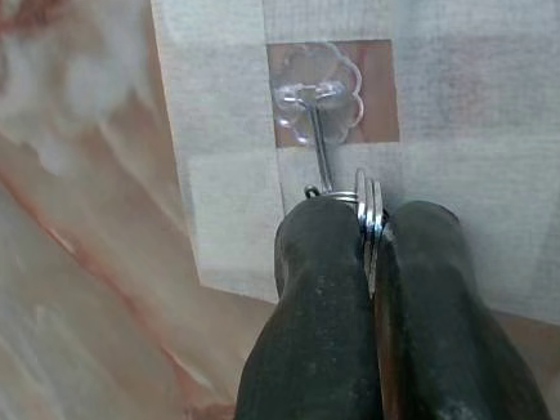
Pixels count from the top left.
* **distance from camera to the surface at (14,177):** 20.5 centimeters.
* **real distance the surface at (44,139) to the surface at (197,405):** 10.8 centimeters.
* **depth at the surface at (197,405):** 19.4 centimeters.
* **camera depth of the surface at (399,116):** 11.2 centimeters.
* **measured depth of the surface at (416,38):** 10.5 centimeters.
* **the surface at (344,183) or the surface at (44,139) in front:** The surface at (344,183).
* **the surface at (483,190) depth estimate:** 10.8 centimeters.
